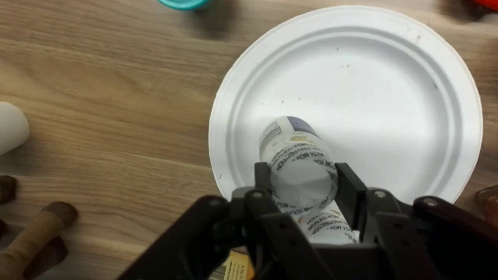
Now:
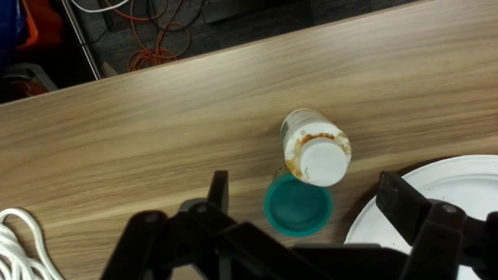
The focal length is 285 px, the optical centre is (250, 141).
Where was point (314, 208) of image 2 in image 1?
out of view
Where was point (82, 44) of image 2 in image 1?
out of view
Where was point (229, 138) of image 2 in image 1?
out of view
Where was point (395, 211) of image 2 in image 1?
on the gripper
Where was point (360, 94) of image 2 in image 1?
out of view
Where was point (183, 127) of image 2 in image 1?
out of view
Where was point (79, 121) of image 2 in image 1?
out of view
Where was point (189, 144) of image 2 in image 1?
out of view
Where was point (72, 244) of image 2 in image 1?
out of view
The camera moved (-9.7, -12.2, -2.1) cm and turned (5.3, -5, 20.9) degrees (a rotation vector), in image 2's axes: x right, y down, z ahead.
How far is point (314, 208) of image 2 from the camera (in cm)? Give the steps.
Same point in image 1: out of view, so can't triangulate
Estimated depth ~ 21.5 cm
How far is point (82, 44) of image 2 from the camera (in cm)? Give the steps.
Same point in image 1: out of view, so can't triangulate
Estimated depth ~ 127.8 cm
